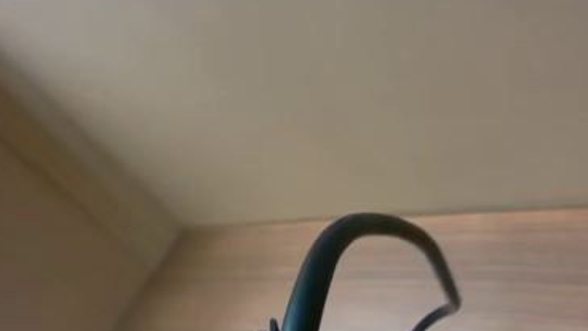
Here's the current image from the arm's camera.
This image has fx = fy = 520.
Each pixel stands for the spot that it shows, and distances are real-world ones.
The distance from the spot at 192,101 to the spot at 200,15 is 15.8 cm.
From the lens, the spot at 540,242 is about 54.7 cm away.
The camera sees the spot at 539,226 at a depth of 56.0 cm.
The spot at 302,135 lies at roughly 67.0 cm from the camera.
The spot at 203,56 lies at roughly 64.0 cm from the camera.
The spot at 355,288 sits 66.2 cm from the camera.
